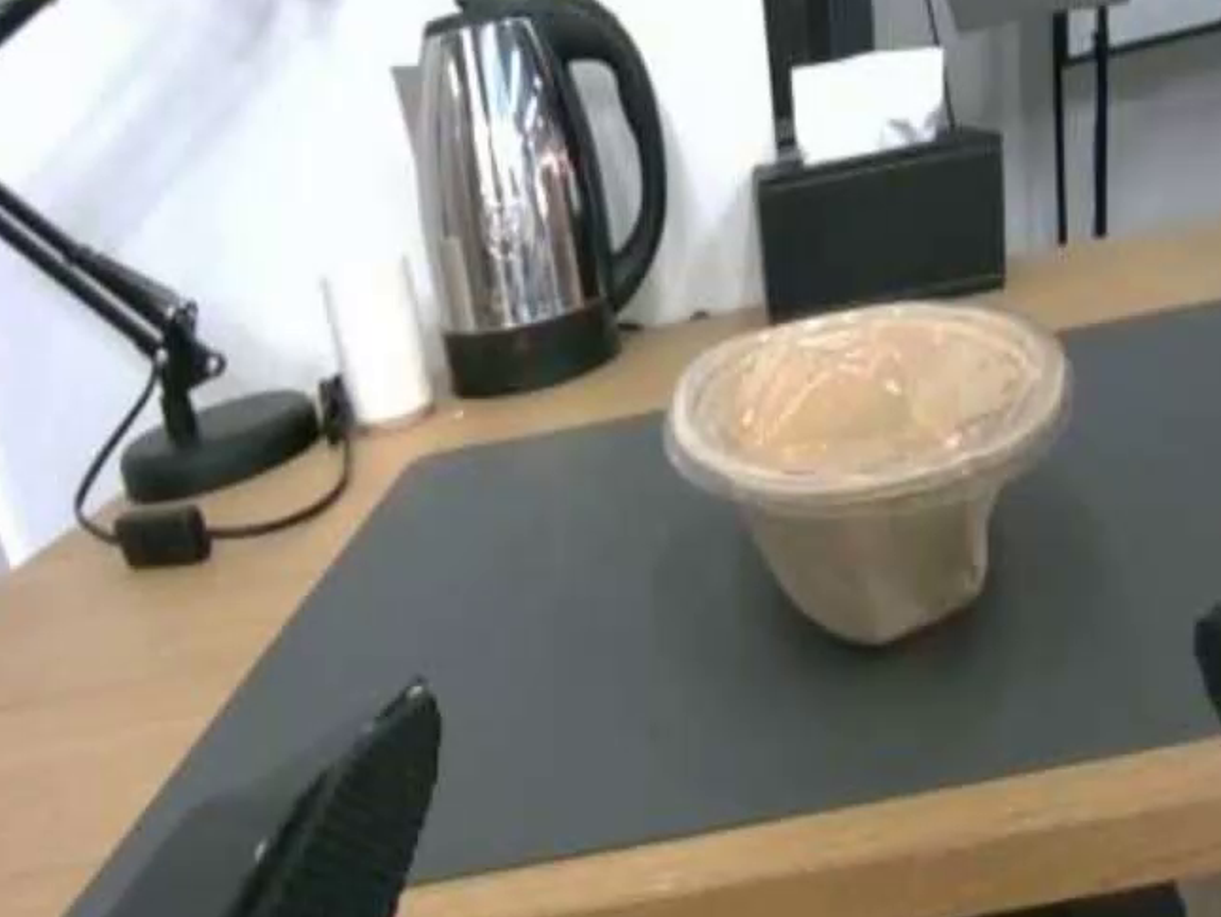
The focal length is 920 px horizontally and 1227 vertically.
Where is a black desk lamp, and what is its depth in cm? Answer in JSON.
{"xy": [203, 450], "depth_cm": 67.2}
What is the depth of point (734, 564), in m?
0.419
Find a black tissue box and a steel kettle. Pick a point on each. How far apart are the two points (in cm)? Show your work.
Black tissue box: at (902, 224), depth: about 73.5 cm
Steel kettle: at (530, 275), depth: about 72.1 cm
Offset across the image: about 29.7 cm
Depth offset = 73.5 - 72.1 = 1.4 cm
Straight-line distance = sqrt(offset across the image^2 + depth offset^2) = sqrt(29.7^2 + 1.4^2) = 29.7 cm
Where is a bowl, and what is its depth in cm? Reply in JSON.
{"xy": [870, 388], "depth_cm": 41.9}
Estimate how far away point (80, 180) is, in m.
0.851
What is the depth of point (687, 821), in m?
0.279
